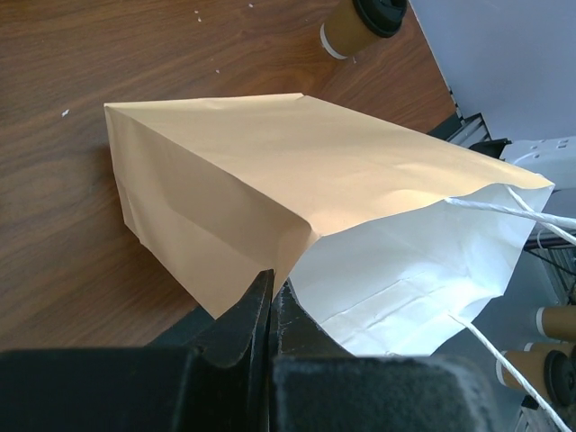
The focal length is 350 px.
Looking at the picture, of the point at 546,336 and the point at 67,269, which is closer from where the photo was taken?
the point at 67,269

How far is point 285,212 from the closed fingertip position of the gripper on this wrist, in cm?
3.4

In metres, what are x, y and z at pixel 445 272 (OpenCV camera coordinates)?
(0.118, 0.041, 0.271)

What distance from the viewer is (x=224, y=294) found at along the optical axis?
7.26 inches

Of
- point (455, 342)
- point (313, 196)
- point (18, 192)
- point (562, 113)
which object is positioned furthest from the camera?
point (562, 113)

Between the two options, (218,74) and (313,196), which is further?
(218,74)

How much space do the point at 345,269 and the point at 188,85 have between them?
0.286m

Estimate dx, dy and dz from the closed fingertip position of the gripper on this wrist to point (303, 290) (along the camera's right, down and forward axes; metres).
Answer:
(0.015, 0.024, 0.088)

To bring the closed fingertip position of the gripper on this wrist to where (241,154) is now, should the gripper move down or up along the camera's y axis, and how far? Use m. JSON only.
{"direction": "up", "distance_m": 0.058}

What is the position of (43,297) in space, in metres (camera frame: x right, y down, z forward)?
(-0.216, 0.068, 0.299)

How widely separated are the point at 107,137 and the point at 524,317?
0.827 m

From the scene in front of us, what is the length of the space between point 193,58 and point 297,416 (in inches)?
17.49

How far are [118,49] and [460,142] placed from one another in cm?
61.2

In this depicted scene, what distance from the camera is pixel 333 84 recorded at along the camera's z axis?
0.526m

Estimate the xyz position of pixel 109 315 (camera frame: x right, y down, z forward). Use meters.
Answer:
(-0.172, 0.090, 0.325)

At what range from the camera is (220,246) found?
0.178 m

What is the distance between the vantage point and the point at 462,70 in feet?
2.386

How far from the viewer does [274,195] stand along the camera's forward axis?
135 mm

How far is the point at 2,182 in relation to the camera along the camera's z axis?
294 mm

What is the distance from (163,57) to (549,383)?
2.470 ft

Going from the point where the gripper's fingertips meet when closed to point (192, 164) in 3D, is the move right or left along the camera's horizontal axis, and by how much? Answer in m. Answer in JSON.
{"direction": "left", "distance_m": 0.046}

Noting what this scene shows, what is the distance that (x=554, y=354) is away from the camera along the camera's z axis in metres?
0.600

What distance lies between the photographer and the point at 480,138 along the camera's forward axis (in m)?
0.740

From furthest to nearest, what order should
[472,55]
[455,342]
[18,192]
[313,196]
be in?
[472,55], [455,342], [18,192], [313,196]

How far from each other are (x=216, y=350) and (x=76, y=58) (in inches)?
14.93

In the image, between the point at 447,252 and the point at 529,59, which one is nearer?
the point at 447,252

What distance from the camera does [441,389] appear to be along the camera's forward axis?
3.1 cm
